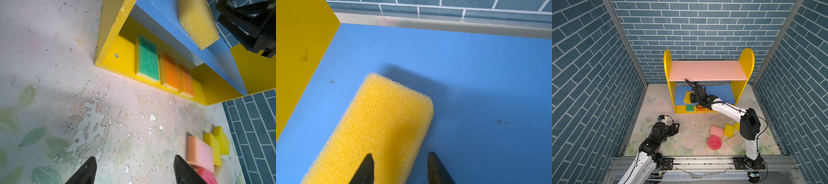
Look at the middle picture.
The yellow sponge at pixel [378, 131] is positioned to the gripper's left.
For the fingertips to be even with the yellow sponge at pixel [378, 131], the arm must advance 1 inch.
